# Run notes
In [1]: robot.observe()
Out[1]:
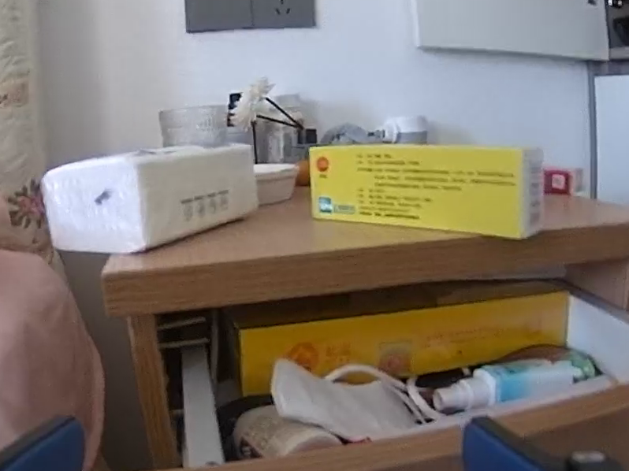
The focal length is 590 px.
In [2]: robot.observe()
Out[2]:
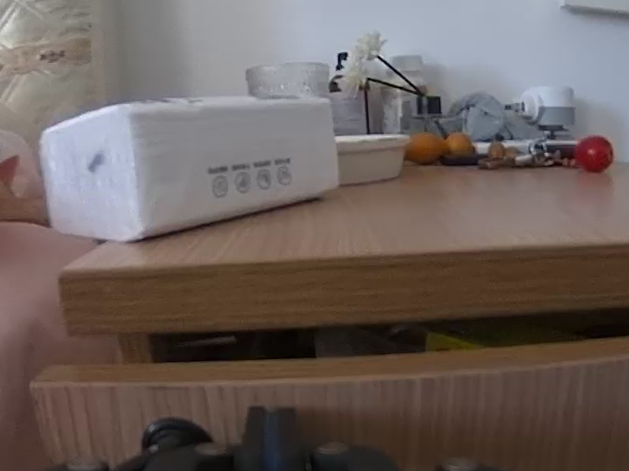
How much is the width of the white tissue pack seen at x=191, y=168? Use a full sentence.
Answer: For the white tissue pack seen at x=191, y=168, the width is 5.7 cm.
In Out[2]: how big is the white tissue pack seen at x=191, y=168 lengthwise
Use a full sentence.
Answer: The longest side of the white tissue pack seen at x=191, y=168 is approximately 15.9 cm.
